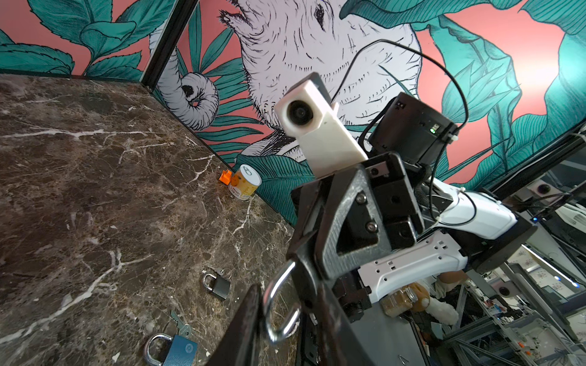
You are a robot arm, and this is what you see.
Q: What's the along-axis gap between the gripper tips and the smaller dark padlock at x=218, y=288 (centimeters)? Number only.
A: 18.0
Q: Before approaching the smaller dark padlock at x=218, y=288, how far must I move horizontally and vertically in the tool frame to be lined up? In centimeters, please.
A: left: 11.7, then down: 23.9
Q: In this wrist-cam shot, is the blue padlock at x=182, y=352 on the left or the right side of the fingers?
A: left
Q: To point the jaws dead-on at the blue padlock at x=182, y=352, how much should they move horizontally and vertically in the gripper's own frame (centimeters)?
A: left: 13.4, then down: 22.3
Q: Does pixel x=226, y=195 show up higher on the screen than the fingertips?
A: yes
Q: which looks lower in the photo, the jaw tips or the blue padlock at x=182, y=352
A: the blue padlock at x=182, y=352
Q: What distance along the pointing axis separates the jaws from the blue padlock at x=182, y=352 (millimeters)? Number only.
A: 83
